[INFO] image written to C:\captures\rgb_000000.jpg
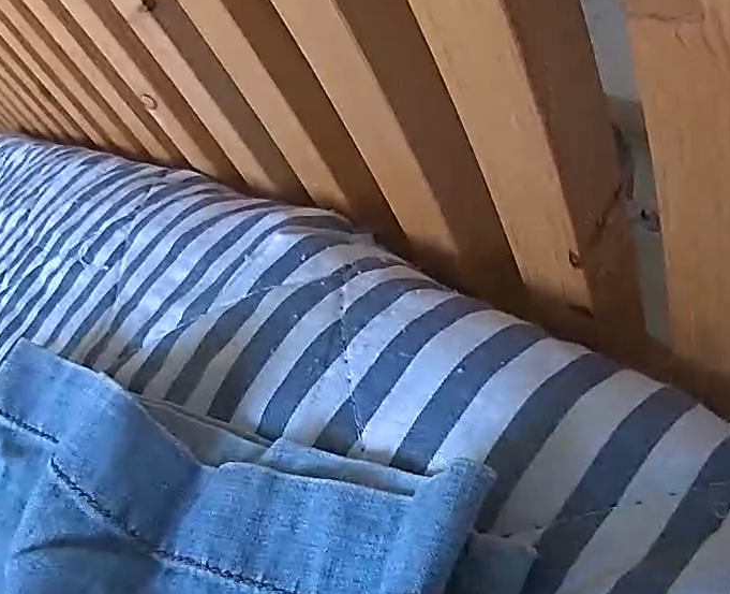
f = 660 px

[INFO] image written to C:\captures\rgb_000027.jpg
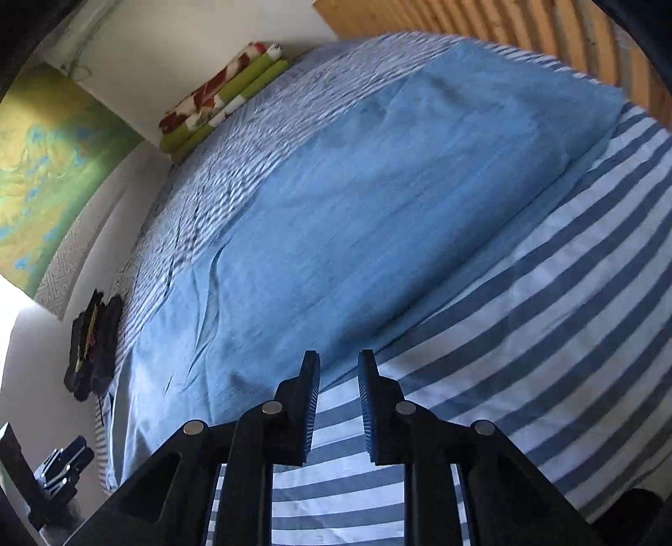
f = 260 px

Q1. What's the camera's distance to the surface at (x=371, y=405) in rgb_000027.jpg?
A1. 3.1 inches.

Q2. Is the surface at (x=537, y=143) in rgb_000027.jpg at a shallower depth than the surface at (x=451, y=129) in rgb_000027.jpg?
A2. Yes.

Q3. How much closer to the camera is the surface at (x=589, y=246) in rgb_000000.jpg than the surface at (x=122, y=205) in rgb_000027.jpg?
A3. 28.6 inches.

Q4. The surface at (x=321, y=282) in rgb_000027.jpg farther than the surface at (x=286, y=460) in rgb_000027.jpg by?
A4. 4.3 inches.

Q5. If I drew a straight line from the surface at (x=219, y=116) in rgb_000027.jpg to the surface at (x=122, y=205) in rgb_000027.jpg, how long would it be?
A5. 25.0 inches.

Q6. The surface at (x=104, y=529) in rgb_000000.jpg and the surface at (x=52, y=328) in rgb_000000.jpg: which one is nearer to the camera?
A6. The surface at (x=104, y=529) in rgb_000000.jpg.

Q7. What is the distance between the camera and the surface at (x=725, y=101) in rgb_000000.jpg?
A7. 3.4 inches.

